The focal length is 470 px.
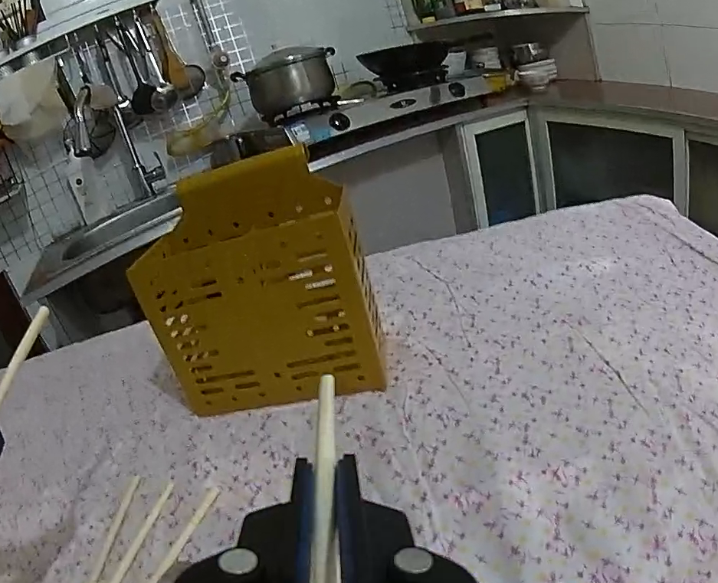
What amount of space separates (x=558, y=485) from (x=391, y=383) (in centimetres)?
14.3

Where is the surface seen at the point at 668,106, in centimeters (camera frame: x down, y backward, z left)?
(-53.1, -102.5, -85.3)

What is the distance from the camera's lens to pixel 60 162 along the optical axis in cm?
125.1

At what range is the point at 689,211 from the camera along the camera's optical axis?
3.504 feet

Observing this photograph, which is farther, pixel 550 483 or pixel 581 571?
pixel 550 483

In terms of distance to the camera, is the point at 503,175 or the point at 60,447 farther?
the point at 503,175

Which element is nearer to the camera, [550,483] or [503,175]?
[550,483]

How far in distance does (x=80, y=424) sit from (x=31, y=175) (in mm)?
1253

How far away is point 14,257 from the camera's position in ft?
4.098

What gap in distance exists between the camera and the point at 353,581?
7.2 centimetres

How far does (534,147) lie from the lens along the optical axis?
56.82 inches

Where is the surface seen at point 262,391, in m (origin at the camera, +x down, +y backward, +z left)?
(0.072, -0.332, 0.070)

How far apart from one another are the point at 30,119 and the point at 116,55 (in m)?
0.335

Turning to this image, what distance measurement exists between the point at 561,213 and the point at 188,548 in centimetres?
50.1

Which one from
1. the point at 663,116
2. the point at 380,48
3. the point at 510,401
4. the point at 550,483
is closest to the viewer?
the point at 550,483

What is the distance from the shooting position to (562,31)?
164.9 cm

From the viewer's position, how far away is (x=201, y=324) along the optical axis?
0.310 meters

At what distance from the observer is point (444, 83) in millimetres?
1322

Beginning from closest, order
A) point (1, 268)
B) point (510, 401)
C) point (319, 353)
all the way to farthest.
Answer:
point (510, 401) < point (319, 353) < point (1, 268)

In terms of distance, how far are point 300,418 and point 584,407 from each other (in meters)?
0.189

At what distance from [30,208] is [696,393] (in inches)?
64.79

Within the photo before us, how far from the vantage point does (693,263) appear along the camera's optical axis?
357mm

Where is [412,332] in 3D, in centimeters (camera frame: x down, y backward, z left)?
(3.3, -37.6, -4.3)
